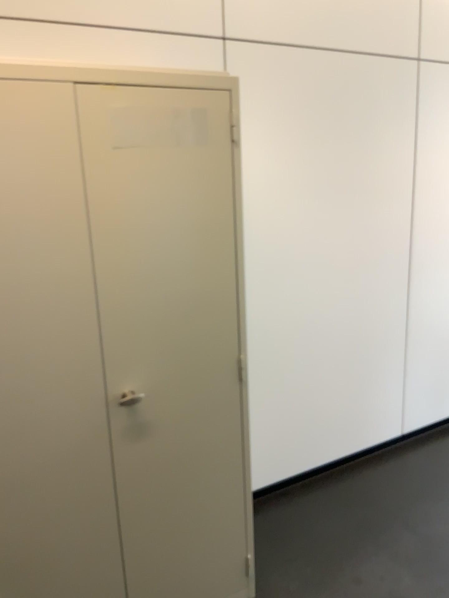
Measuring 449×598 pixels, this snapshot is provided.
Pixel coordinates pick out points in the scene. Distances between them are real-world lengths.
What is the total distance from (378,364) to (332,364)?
347 mm

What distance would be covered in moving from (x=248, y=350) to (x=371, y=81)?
1.42 meters

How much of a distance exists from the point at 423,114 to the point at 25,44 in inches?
76.9

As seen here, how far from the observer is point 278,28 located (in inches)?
84.6

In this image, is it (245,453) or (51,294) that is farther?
(245,453)

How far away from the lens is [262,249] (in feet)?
7.54

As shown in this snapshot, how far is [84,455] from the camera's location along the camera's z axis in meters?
1.52

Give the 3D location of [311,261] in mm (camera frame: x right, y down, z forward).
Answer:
(424, -149, 2453)

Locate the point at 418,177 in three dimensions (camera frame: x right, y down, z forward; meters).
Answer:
(1.04, -0.61, 2.70)

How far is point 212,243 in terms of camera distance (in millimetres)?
1607

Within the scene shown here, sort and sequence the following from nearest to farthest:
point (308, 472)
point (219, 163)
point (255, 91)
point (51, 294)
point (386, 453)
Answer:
point (51, 294) < point (219, 163) < point (255, 91) < point (308, 472) < point (386, 453)

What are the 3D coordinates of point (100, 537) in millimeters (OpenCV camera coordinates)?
(-390, 777, 1606)

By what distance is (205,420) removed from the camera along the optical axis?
1.72 metres

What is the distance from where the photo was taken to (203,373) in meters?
1.68

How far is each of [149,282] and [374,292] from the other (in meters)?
1.57

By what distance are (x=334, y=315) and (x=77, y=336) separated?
1513 mm

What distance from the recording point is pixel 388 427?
9.74ft

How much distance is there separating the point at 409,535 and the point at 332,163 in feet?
5.69

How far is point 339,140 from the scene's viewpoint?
2.41 m

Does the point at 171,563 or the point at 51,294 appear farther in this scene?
the point at 171,563

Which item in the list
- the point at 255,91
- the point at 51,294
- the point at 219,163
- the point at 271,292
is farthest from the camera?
the point at 271,292

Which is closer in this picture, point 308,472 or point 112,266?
point 112,266

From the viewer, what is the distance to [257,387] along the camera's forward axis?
2.43 m
